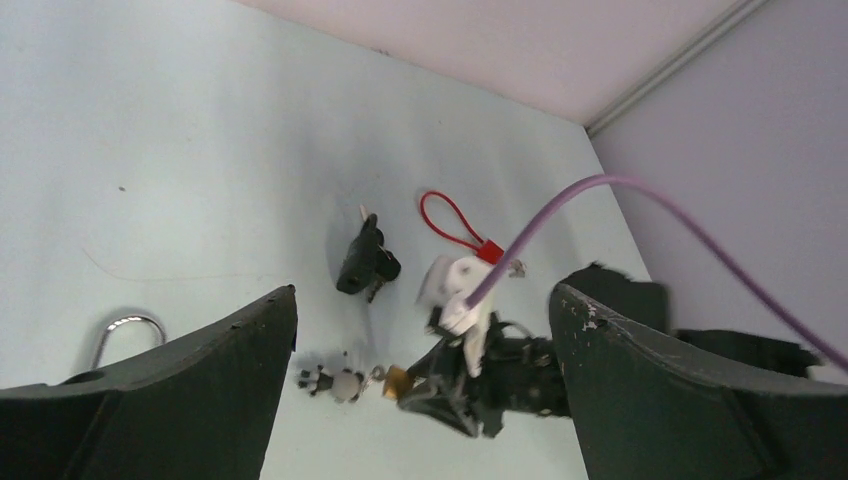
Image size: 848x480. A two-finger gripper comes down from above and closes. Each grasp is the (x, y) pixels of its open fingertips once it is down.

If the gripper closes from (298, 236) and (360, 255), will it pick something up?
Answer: No

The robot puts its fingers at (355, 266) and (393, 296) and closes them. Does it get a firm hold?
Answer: No

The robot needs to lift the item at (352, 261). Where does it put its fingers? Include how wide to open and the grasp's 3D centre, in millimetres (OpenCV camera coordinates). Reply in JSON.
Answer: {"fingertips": [[327, 244], [385, 268]], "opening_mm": 68, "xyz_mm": [-74, 17, 456]}

